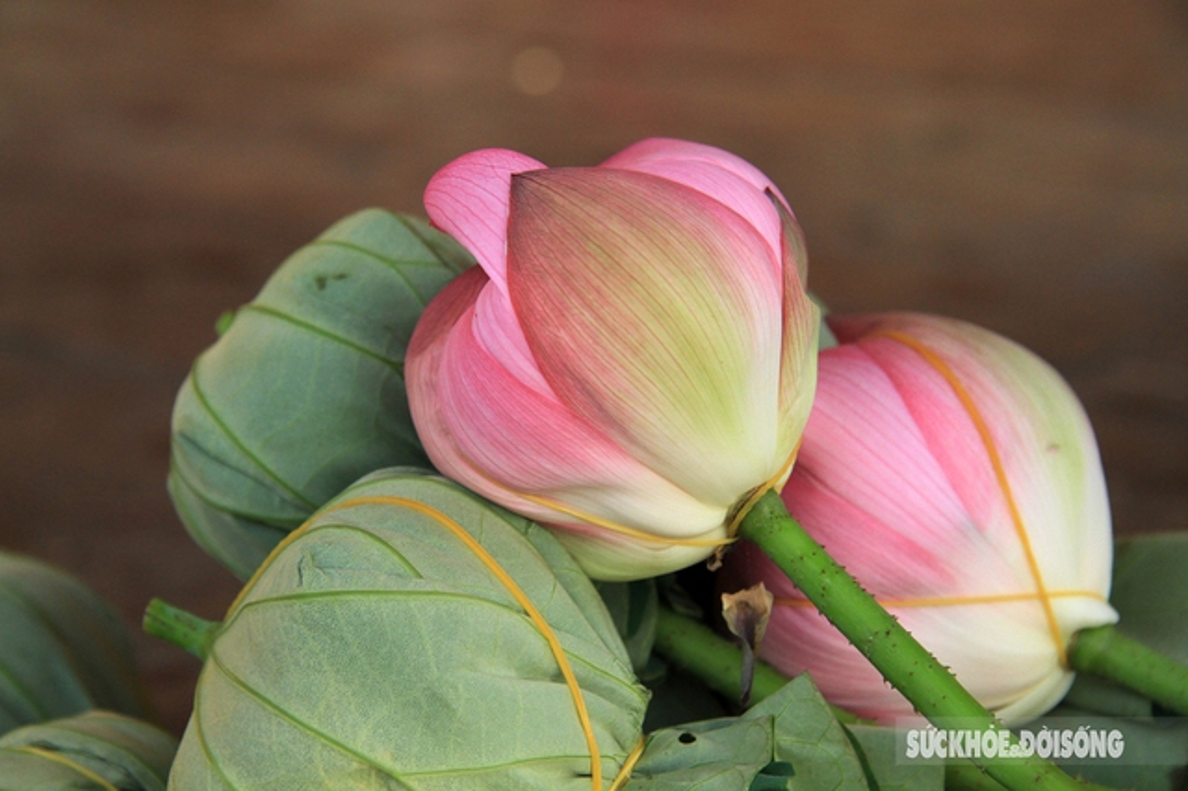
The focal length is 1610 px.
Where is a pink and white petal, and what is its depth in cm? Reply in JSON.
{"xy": [654, 322], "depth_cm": 31.5}
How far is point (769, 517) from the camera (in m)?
0.335
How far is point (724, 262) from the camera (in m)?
0.320
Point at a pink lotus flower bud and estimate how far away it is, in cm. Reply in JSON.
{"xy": [619, 348], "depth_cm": 31.5}
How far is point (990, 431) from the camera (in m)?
0.359
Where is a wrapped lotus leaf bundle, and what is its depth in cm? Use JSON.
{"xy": [307, 385], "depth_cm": 38.7}
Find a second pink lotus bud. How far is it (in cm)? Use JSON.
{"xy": [945, 515], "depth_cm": 35.2}
